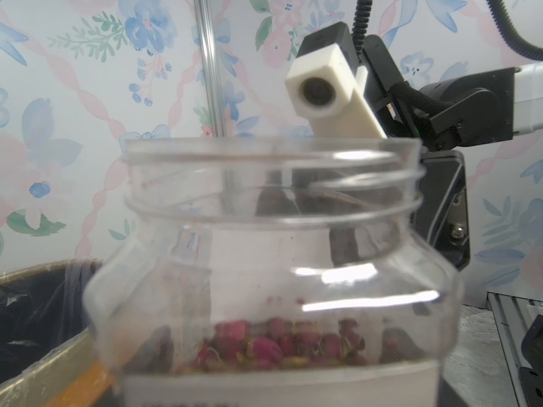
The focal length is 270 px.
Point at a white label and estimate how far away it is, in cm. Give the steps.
Position in the image: (388, 396)
Opposite edges: (122, 393), (436, 393)
Size in pixels = 436 − 122 = 314 px
Real size ≈ 6.4 cm
Depth = focal length × real size / size in pixels = 270 × 6.4 / 314 = 5.5 cm
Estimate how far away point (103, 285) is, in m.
0.06
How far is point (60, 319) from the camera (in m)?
0.35
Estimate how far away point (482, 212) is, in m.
0.60
